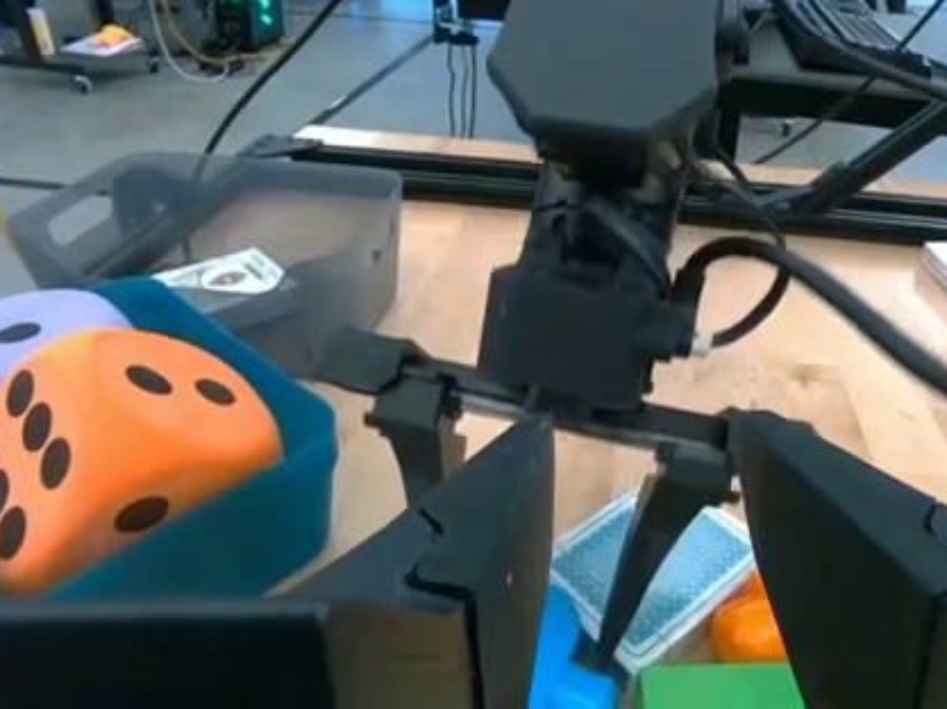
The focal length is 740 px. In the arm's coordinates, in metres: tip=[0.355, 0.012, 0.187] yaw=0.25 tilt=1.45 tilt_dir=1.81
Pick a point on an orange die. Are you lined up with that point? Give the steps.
Orange die: at (116, 448)
Where the gripper would land, going straight down: below the image
Gap right in the image ≈ -0.153 m
Gap up in the image ≈ 0.102 m
Image right, in the arm's axes = (cos(yaw), sin(yaw)) = (cos(0.25), sin(0.25)) = (0.969, 0.247)
Image up, in the arm's axes = (-sin(yaw), cos(yaw)) = (-0.247, 0.969)
Move = gap right · image right + gap up · image up = -0.153 · (0.969, 0.247) + 0.102 · (-0.247, 0.969) = (-0.173, 0.061) m
New position = tip + move = (0.355, 0.012) + (-0.173, 0.061) = (0.182, 0.073) m
Distance to move = √((-0.173)² + 0.061²) = 0.183 m
Lined up (within 0.02 m)? 0.183 ≥ 0.02, so no
